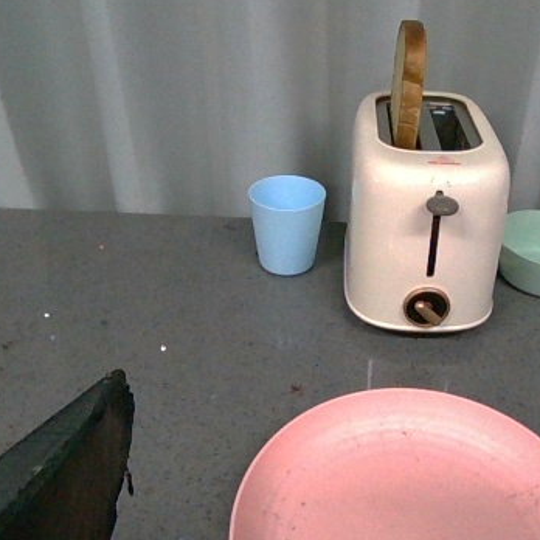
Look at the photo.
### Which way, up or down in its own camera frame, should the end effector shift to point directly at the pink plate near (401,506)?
Down.

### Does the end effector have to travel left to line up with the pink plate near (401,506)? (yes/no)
No.

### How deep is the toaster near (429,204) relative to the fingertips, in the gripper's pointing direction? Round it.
36 cm.

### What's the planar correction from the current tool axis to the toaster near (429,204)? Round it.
7 cm to the right; 13 cm down.

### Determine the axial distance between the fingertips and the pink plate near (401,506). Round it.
20 cm.

